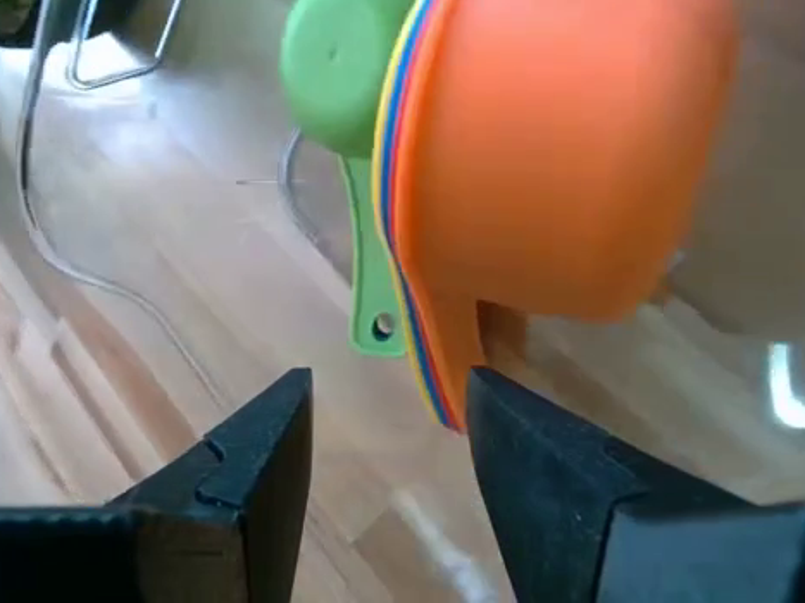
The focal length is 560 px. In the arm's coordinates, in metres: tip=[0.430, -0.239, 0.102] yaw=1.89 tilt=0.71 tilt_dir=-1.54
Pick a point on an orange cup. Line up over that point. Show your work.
Orange cup: at (567, 88)
Spot straight below the gripper: (571, 309)
Gap right in the picture ≈ 0.024 m
Gap up in the picture ≈ 0.056 m
Picture right, in the arm's axes = (cos(yaw), sin(yaw)) = (cos(1.89), sin(1.89)) = (-0.314, 0.949)
Picture up, in the arm's axes = (-sin(yaw), cos(yaw)) = (-0.949, -0.314)
Move = gap right × picture right + gap up × picture up = 0.024 × (-0.314, 0.949) + 0.056 × (-0.949, -0.314) = (-0.061, 0.005) m
Target = tip + move = (0.430, -0.239) + (-0.061, 0.005) = (0.369, -0.234) m
Length of the move = √((-0.061)² + 0.005²) = 0.061 m
Lined up to begin with (within 0.02 m)? 0.061 ≥ 0.02, so no
